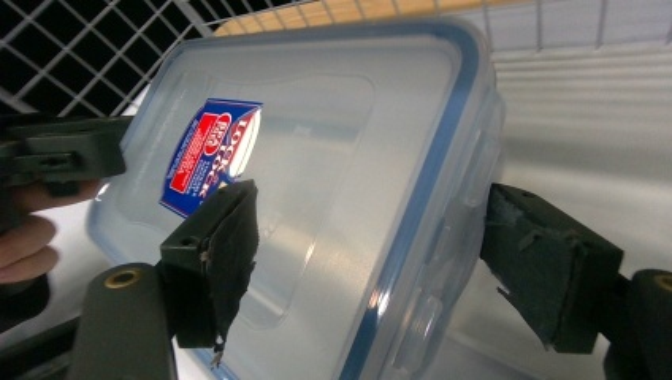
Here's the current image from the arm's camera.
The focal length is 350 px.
How far into the scene is the surface at 544,304, counting from the camera in cm?
Answer:
approximately 7.1 cm
For my depth test, please say which of the surface at 492,228 and the surface at 565,46 is the farther object.
Answer:
the surface at 565,46
The surface at 511,116 is how far from the camera in cm?
Answer:
approximately 17.3 cm
Given the surface at 214,306 and the surface at 119,144, return the one farther from the camera.
Answer:
the surface at 119,144
